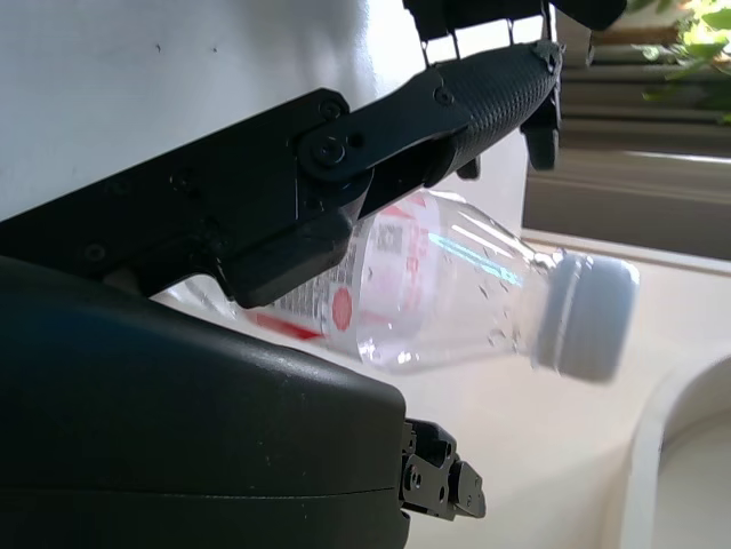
Need depth of the spot at (230, 396) from the camera.
Around 0.061 meters.
From this vantage point, how far off is the spot at (141, 347)?
Close to 0.054 meters.
Estimate the camera's range to the spot at (170, 432).
The spot at (170, 432) sits about 0.055 meters away.
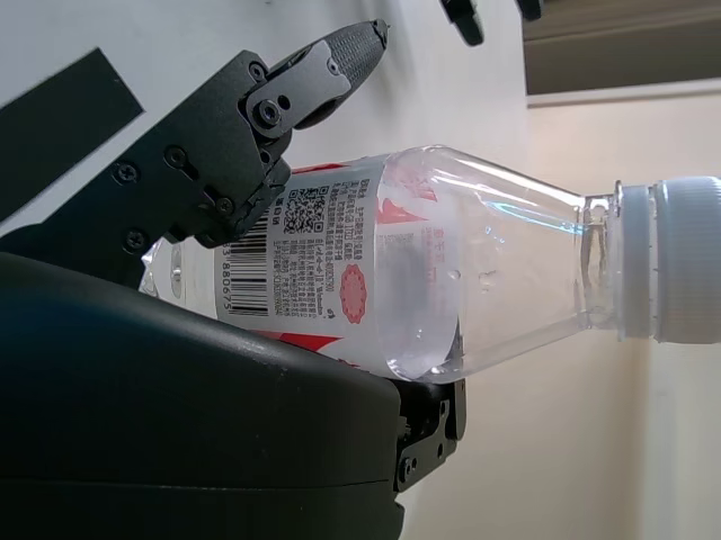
Need depth of the spot at (306, 450) from the camera.
Around 0.069 meters.
From this vantage point, how far off is the spot at (82, 173)?
Close to 0.182 meters.
Estimate the camera's range to the spot at (430, 136).
The spot at (430, 136) sits about 0.467 meters away.
